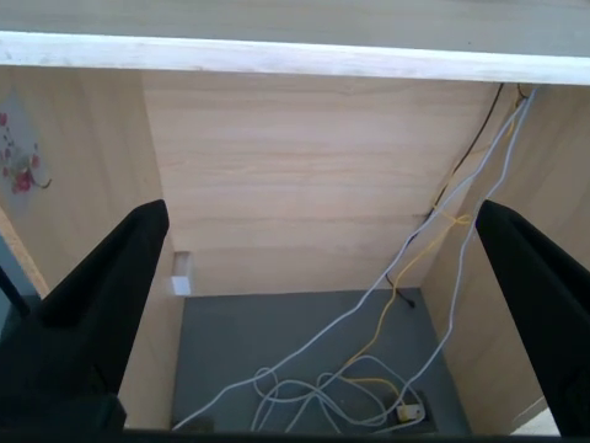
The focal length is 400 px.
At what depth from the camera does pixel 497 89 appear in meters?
0.827

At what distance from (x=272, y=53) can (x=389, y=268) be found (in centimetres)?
102.9

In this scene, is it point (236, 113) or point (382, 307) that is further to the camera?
point (382, 307)

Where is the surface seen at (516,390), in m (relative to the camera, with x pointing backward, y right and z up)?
(-0.854, 0.463, -0.353)

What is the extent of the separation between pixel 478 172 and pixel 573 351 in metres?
0.942

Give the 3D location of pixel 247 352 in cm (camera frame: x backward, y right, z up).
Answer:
(-107.7, -12.2, -34.4)

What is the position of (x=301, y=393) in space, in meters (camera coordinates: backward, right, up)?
(-1.025, 0.019, -0.430)

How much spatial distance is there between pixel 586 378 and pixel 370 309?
1.135 metres

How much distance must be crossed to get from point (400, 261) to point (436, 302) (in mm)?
154

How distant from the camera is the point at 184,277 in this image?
973 mm

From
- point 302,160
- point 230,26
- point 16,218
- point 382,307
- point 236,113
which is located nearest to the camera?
point 230,26

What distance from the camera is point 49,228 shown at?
376mm

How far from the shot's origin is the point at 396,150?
89.2 cm

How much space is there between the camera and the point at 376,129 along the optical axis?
0.850 metres

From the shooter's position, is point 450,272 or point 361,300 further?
point 361,300

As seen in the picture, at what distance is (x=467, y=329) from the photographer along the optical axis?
3.334ft

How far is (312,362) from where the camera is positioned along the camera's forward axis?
1.074 metres

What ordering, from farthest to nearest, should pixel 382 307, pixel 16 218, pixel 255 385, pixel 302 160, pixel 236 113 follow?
pixel 382 307 → pixel 255 385 → pixel 302 160 → pixel 236 113 → pixel 16 218

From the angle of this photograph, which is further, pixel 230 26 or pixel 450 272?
pixel 450 272

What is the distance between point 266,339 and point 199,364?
181 mm

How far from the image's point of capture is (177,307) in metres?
1.059

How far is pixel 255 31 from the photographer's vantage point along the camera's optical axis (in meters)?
0.223

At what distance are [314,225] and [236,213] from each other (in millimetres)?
194
